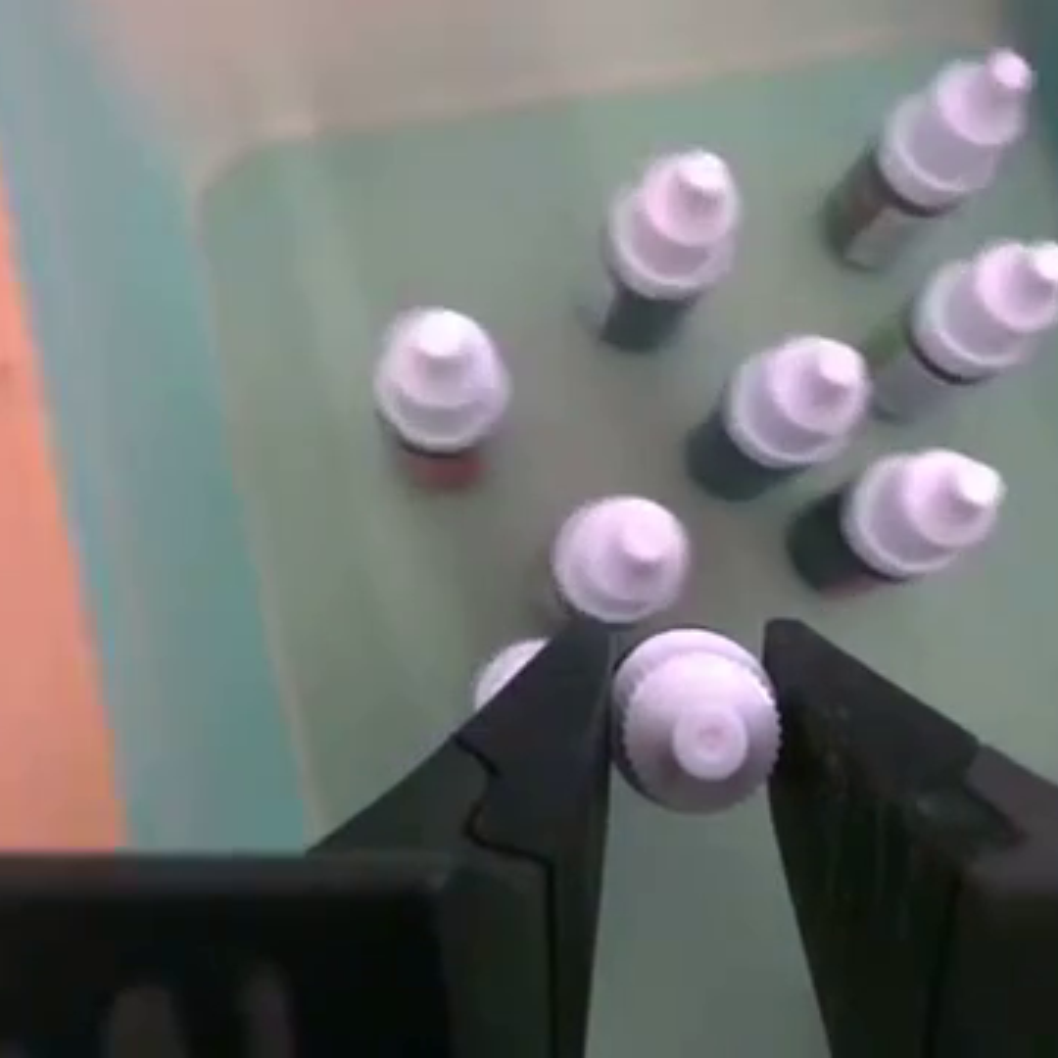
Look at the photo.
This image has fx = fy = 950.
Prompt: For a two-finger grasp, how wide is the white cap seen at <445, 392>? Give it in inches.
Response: 0.7

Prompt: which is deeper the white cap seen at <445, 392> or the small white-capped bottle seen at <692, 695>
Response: white cap

